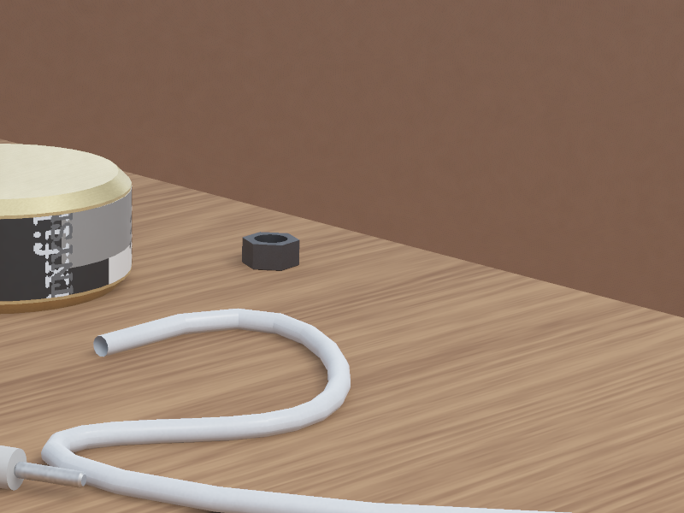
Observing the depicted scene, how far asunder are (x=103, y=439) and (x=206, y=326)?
0.349ft

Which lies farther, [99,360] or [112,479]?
[99,360]

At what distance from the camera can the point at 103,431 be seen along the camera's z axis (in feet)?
2.140

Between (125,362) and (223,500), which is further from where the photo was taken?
(125,362)

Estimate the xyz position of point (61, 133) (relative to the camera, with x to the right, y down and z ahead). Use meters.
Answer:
(-0.431, -0.188, 3.986)

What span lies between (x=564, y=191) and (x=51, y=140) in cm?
80.1

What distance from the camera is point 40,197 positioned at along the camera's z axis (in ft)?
2.510

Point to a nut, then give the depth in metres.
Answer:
[270, 251], 0.823 metres

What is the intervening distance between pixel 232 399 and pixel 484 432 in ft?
0.230

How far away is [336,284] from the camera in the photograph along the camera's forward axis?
2.661 feet

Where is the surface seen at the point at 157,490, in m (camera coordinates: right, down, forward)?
(-0.044, 0.055, 0.614)

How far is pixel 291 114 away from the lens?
4.169 m

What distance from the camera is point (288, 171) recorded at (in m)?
3.769

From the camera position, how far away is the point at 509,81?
4480 millimetres

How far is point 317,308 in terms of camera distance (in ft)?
2.572

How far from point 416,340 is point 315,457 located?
10.9cm

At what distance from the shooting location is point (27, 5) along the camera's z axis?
5147 millimetres

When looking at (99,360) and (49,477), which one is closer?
(49,477)
